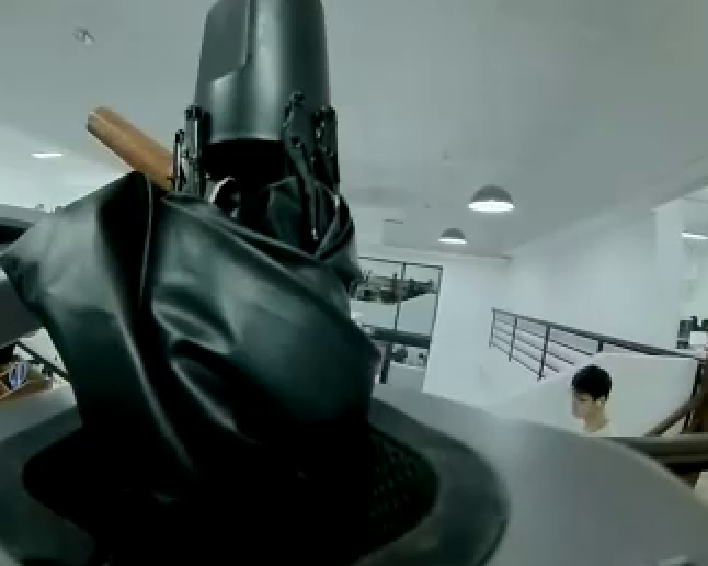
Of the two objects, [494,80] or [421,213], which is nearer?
[494,80]

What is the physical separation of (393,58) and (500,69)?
1.099 m

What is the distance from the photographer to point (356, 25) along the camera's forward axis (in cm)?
256.3

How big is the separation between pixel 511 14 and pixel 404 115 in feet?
6.183

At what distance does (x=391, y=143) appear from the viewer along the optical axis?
15.492 feet

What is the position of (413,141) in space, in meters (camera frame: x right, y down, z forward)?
(0.922, -1.941, 4.618)

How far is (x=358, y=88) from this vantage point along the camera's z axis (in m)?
3.594

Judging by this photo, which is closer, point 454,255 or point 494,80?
point 494,80

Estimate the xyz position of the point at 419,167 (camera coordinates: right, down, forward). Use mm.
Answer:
(1106, -1767, 5280)

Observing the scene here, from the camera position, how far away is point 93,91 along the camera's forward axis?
2.756 m

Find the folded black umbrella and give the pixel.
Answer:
(198, 303)

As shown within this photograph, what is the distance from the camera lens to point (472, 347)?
7.418 meters

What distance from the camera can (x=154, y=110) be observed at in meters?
3.439

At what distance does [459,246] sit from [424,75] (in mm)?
5088

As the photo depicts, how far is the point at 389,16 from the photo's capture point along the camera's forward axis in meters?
2.447

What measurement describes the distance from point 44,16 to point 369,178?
5386mm

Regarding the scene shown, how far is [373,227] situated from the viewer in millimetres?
7268
